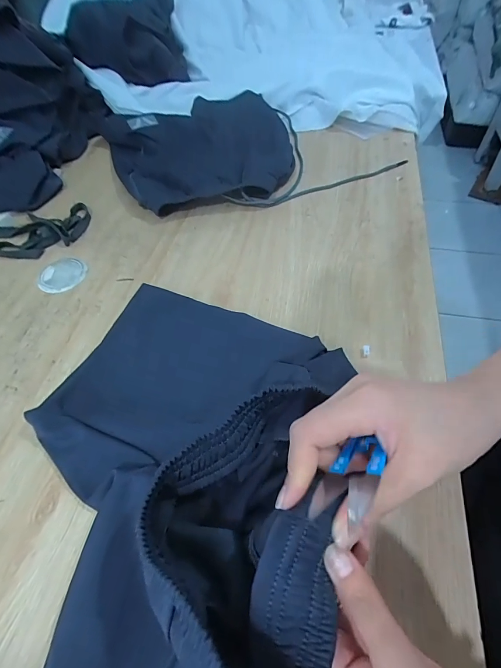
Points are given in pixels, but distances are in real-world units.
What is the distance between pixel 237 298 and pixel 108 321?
0.542 ft

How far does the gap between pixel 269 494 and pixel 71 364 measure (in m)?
0.269

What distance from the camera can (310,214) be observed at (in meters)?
0.545

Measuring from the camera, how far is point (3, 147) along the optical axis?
22.98 inches

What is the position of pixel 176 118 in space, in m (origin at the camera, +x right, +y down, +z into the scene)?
(-0.148, -0.429, 0.696)

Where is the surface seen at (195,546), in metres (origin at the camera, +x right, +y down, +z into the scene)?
(-0.037, 0.145, 0.238)

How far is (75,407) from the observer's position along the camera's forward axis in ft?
1.135

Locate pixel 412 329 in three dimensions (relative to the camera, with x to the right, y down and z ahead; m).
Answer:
(0.185, -0.005, 0.400)

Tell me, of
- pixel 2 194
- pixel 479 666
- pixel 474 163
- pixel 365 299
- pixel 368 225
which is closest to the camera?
pixel 479 666

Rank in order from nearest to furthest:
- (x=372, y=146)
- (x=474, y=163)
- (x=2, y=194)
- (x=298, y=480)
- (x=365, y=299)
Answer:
(x=298, y=480) < (x=365, y=299) < (x=2, y=194) < (x=372, y=146) < (x=474, y=163)

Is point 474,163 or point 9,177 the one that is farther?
point 474,163

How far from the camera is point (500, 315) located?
1.350 metres

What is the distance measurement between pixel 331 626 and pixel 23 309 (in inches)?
18.69

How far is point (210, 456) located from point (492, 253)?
5.860 ft

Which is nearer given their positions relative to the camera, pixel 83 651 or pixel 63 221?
pixel 83 651

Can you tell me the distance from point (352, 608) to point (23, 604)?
0.260 meters

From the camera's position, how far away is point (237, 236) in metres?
0.517

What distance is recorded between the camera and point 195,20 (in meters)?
0.870

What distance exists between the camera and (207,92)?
2.482 ft

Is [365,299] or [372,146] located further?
[372,146]

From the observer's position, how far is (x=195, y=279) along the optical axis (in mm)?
477

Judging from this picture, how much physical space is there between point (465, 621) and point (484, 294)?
1456 millimetres

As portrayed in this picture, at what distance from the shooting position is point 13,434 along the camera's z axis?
1.156 ft
